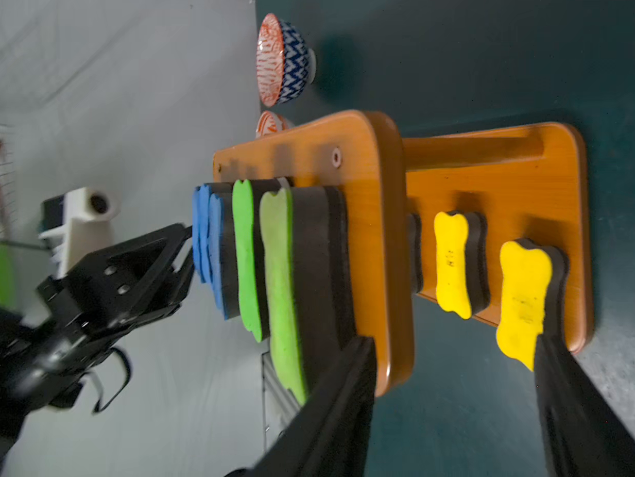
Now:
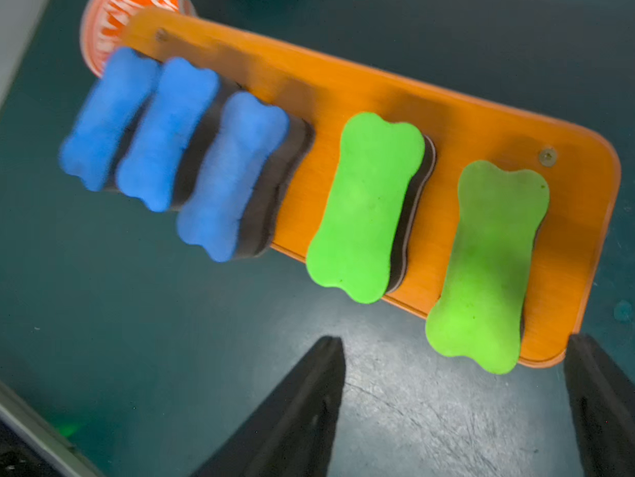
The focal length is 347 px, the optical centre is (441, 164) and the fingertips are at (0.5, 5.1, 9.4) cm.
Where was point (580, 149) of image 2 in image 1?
[350, 137]
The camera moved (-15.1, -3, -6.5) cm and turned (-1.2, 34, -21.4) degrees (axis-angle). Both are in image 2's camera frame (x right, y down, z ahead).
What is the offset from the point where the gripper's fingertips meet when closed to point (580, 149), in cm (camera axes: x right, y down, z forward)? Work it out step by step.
Same point in image 1: (350, 137)
Lens distortion: small
Corrected for the turn = (350, 137) rotated by (1.2, -34, 21.4) degrees = (83, 21)
Disparity in x = 83 - 580 = -497 px
Pixels from centre = 83 - 441 = -358 px
Depth = (focal length × move right - pixels from centre × move ahead) / disparity = (347 × (-15.1) - (-358) × (-6.5)) / (-497) = (-5239.7 - 2327) / (-497) = -7566.7 / (-497) = 15.2 cm
Right of the camera = (x - centre x) × depth / focal length = (580 - 441) × 15.2 / 347 = 6.1 cm
Down from the camera = (y - centre y) × depth / focal length = (149 - 164) × 15.2 / 347 = -0.7 cm
Offset = (right, down, depth) - fingertips = (6.1, -0.7, 15.2) - (0.5, 5.1, 9.4) = (5.6, -5.8, 5.8) cm
Is that point where the fingertips would close? no
